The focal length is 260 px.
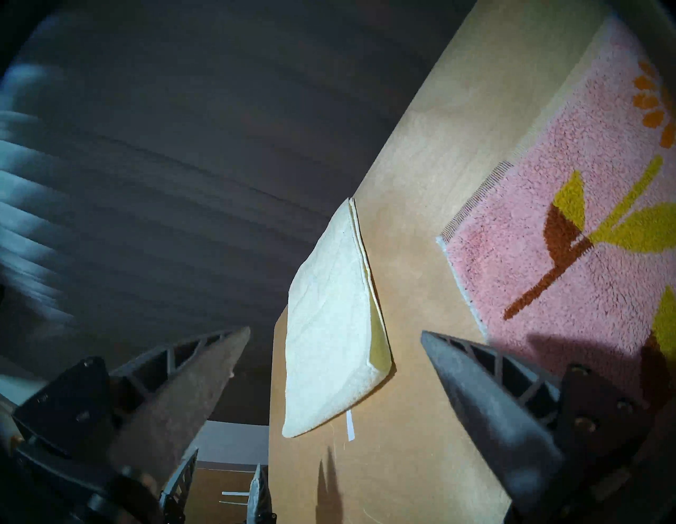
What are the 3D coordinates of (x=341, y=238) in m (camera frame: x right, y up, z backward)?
(0.013, 0.038, -0.448)

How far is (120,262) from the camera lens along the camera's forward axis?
1218 millimetres

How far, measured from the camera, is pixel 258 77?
29.79 inches

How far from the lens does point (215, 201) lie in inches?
41.39

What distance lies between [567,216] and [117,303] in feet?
6.65

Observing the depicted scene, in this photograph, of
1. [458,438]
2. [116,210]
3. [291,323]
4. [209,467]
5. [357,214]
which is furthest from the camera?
[209,467]

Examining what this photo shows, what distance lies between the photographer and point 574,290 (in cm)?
12.8

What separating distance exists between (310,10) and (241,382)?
7.737ft

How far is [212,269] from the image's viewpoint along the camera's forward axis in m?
1.31

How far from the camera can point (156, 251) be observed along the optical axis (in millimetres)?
1193

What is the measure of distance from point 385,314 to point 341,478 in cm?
21.2

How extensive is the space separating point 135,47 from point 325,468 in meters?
1.19

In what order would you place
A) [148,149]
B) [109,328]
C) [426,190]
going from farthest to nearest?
1. [109,328]
2. [148,149]
3. [426,190]

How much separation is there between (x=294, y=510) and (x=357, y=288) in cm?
38.6

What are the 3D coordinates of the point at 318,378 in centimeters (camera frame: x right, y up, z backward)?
(-2.4, -18.1, -38.5)

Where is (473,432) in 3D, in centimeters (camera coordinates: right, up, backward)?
(4.3, -5.3, -7.0)

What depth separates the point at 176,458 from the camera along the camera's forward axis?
0.203ft

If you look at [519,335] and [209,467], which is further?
[209,467]

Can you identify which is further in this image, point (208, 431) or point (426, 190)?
point (208, 431)

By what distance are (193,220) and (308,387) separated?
0.99 meters

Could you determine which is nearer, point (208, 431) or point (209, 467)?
point (208, 431)

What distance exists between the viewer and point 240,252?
124.8cm

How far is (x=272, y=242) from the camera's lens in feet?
4.01
